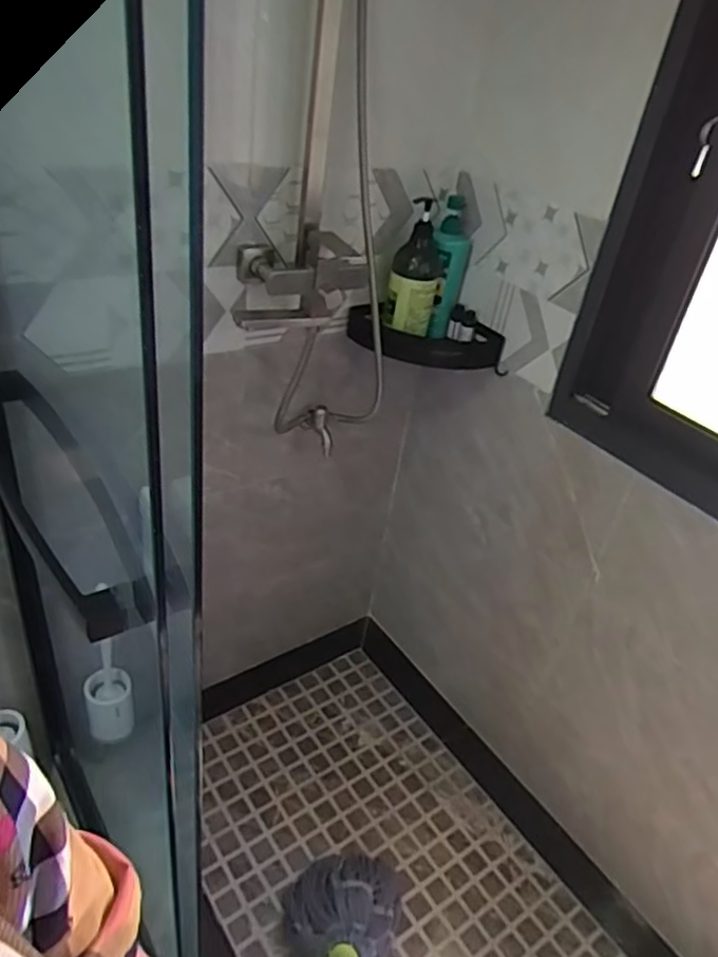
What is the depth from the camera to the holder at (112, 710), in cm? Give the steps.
Edge pixels: (103, 669), (115, 743)
Actual size parallel to the image plane ≈ 16.0 cm
Size in pixels = √((115 - 103)² + (743 - 669)²) = 75 px
Focal length ≈ 680 px
Distance from the camera = focal length · actual size / size in pixels = 680 · 16.0 / 75 = 145.1 cm
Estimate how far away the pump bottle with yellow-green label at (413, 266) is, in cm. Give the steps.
Edge pixels: (434, 200), (401, 333)
Actual size parallel to the image plane ≈ 25.6 cm
Size in pixels = √((434 - 401)² + (333 - 200)²) = 137 px
Distance from the camera = focal length · actual size / size in pixels = 680 · 25.6 / 137 = 127.1 cm
